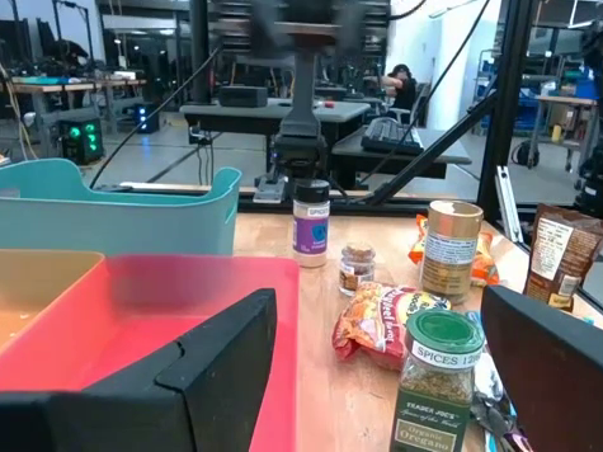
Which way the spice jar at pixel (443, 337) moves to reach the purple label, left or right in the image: left.
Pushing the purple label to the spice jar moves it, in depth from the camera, closer
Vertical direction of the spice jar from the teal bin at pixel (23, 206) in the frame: down
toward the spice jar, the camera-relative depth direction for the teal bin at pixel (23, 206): closer
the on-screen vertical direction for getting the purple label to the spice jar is down
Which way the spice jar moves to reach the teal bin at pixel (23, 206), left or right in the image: left.
